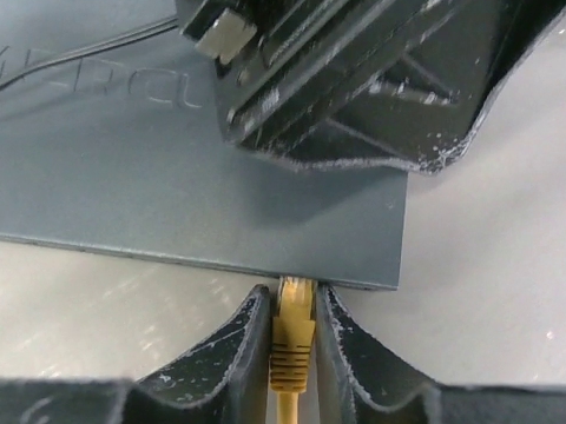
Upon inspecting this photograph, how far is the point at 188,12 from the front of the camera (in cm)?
7.7

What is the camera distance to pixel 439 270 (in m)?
0.16

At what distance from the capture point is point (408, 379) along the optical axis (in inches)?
2.96

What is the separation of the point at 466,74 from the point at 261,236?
0.07 metres

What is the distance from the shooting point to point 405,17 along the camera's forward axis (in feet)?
0.21

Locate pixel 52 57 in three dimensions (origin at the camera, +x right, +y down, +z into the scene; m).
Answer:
(-0.077, -0.052, 0.161)

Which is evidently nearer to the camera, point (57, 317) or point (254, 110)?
point (254, 110)

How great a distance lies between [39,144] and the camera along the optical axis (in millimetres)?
153

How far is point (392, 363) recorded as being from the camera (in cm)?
8.4

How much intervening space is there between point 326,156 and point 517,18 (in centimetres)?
4.6

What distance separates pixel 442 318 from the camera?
15.6cm

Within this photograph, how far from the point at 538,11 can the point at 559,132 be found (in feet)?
0.36

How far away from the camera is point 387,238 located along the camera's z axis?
0.14 meters

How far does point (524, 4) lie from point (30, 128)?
0.14 meters

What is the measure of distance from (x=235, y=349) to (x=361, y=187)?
76 millimetres

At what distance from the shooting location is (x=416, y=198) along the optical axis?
0.17 metres

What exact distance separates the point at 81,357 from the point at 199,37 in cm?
11.2

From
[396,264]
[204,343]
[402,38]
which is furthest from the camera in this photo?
[396,264]

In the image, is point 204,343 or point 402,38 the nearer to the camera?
point 402,38

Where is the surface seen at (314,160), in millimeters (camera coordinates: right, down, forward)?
(7, -11, 101)

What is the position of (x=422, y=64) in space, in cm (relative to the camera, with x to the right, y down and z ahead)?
(2.9, -3.0, 9.4)

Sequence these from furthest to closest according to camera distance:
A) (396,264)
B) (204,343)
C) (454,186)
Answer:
(454,186) > (396,264) > (204,343)
